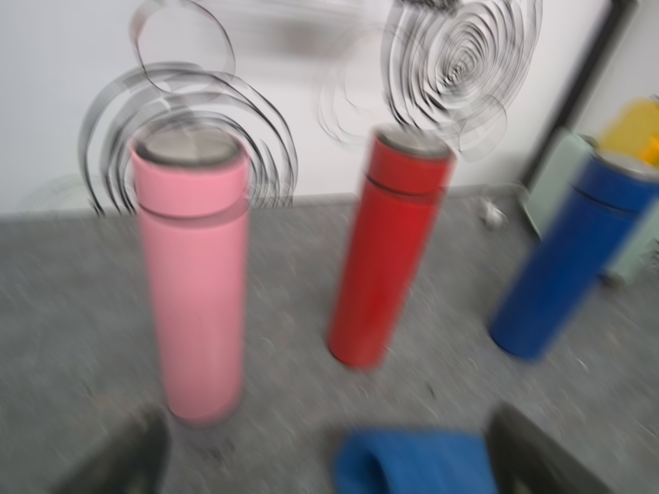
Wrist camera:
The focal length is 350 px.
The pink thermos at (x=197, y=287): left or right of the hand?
left
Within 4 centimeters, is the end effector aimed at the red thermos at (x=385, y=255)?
no
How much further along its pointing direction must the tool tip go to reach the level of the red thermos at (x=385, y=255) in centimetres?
17.9
